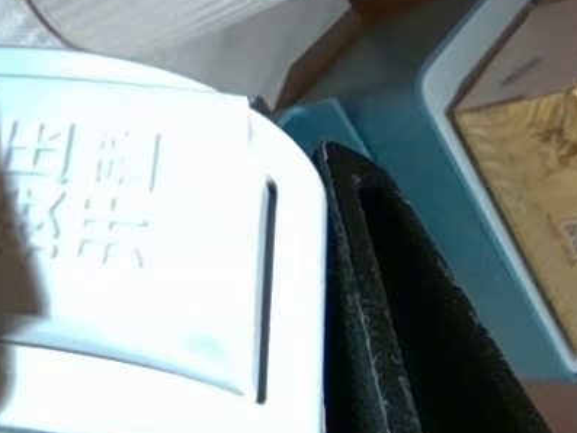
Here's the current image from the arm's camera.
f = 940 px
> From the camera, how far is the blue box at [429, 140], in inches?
Around 15.4 in.
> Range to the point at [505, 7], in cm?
Around 43.5 cm.
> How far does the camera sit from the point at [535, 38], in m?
Around 0.411 m.
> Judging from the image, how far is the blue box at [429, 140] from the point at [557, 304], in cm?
Around 9.5 cm.
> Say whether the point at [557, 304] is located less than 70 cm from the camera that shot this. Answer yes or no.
Yes.
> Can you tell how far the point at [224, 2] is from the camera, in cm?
Around 30.4 cm.
